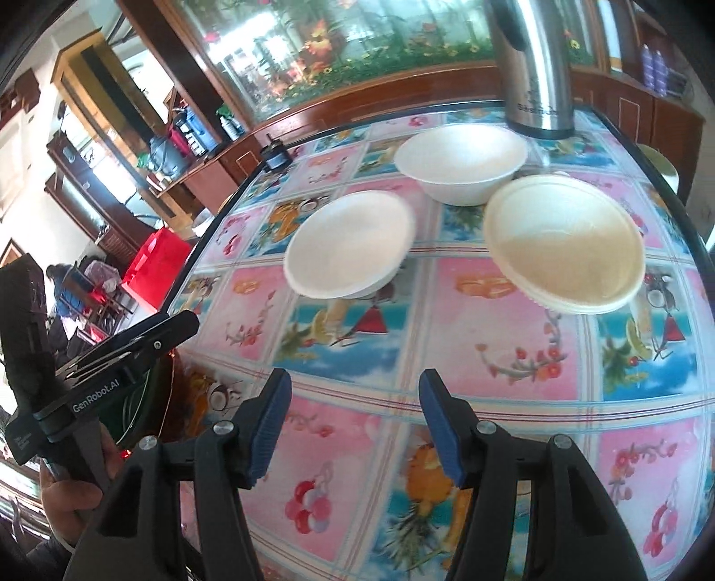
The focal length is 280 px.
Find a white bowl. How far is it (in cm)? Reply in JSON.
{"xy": [353, 245], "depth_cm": 28.9}
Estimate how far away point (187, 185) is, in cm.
141.7
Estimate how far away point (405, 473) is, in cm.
16.0
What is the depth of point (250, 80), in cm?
98.2
